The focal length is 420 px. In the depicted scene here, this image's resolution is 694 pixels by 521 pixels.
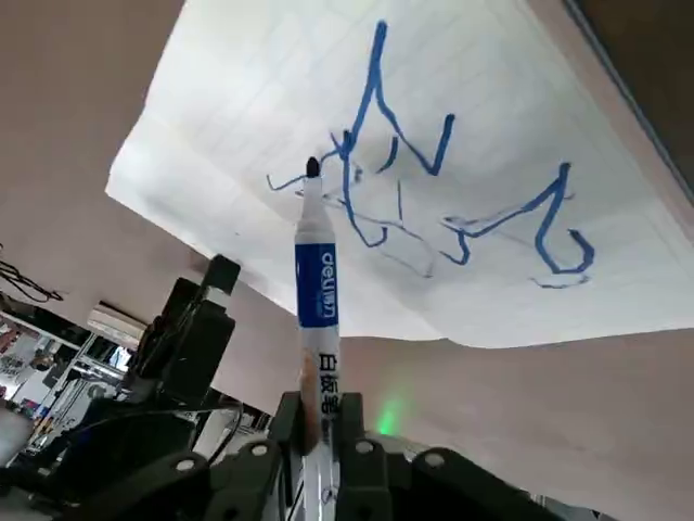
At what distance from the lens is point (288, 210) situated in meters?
0.21

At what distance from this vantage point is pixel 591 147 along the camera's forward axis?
0.12 m

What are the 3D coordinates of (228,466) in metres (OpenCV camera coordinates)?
(-0.029, 0.050, 0.102)

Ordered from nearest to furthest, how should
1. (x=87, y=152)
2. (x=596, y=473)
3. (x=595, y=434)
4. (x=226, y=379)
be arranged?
(x=87, y=152) → (x=595, y=434) → (x=596, y=473) → (x=226, y=379)

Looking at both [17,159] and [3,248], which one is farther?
[3,248]

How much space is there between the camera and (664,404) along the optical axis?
0.25m

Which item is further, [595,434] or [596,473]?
[596,473]

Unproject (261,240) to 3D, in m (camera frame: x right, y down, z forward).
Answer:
(-0.051, -0.013, 0.247)

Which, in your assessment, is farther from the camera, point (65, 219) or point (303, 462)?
point (65, 219)

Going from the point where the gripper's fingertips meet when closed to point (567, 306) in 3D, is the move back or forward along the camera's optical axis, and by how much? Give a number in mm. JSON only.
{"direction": "forward", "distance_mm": 29}

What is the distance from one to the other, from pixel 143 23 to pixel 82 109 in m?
0.09

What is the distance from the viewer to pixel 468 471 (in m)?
0.10

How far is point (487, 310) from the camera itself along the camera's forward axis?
21.3 centimetres

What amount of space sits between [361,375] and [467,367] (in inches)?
6.79

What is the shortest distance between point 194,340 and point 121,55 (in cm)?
16.1

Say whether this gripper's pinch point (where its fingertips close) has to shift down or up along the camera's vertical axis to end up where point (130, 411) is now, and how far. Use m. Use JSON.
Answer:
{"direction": "down", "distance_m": 0.039}

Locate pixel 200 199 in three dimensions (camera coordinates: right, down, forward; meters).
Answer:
(-0.082, -0.035, 0.232)

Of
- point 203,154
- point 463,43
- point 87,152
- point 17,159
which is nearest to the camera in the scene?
point 463,43

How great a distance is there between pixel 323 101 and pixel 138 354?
0.27 m

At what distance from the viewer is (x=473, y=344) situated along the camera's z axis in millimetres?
255

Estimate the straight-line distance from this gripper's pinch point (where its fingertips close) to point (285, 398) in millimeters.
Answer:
22

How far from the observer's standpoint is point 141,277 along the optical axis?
46.9 cm

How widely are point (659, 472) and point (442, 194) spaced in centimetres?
36.2

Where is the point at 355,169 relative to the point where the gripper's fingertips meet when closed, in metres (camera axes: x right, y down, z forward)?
(0.011, -0.090, 0.007)

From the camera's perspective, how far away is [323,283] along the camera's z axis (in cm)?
13.2

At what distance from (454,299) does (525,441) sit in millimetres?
306

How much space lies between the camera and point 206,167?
201 millimetres
